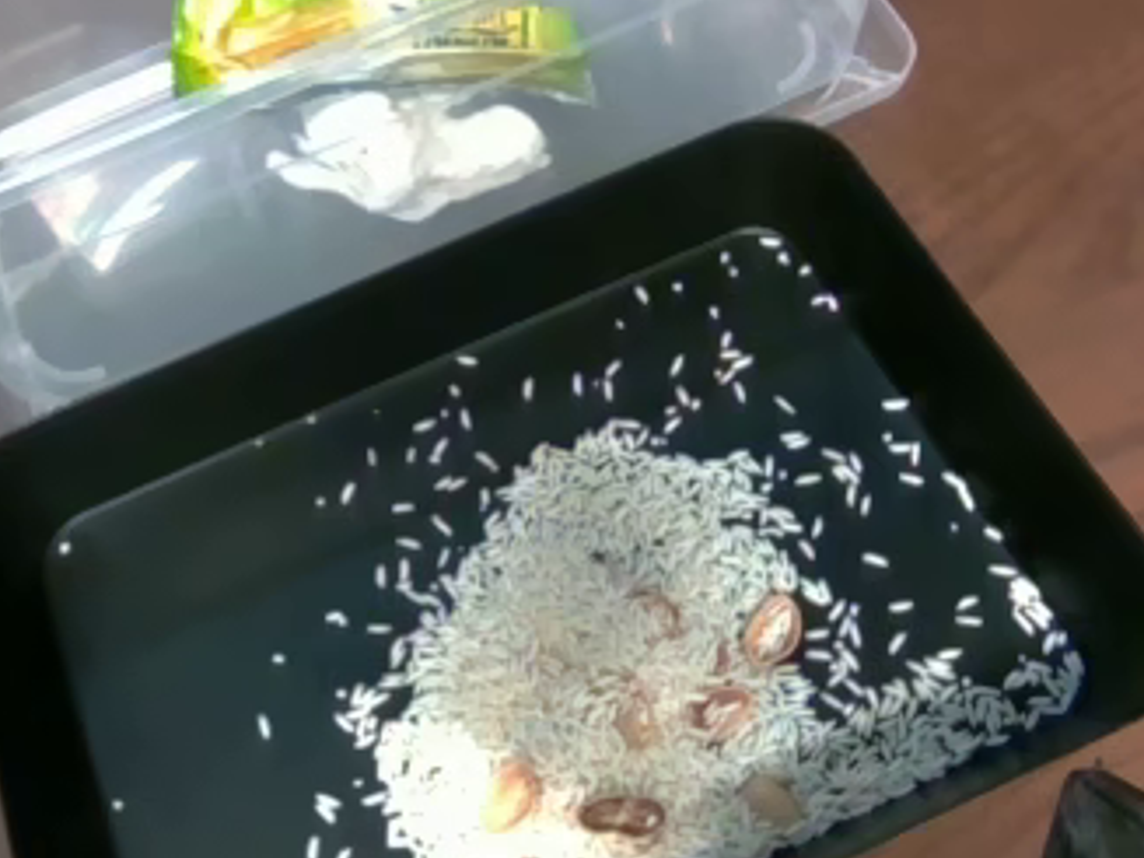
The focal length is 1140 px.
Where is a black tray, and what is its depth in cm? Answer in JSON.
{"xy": [141, 523], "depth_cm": 33.3}
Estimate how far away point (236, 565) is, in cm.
32.3
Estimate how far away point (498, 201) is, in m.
0.351
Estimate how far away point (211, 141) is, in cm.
29.5
